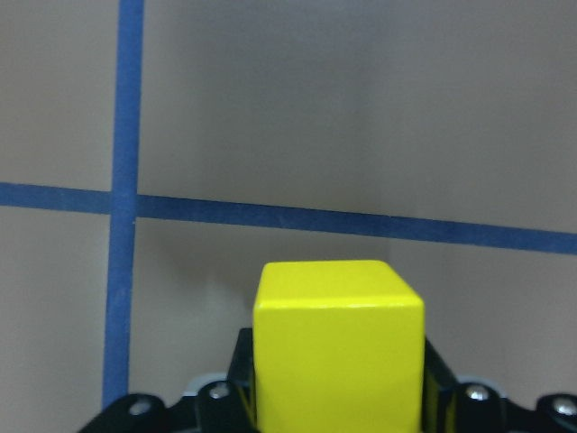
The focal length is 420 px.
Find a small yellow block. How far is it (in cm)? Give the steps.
Position in the image: (339, 325)
Endpoints: (254, 346), (423, 346)
Span in pixels = 423 - 254 = 169 px
True span ≈ 5.1 cm
Depth = focal length * true span / span in pixels = 420 * 5.1 / 169 = 12.7 cm
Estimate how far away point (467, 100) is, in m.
0.190
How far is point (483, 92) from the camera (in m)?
0.190
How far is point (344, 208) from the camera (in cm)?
19.2
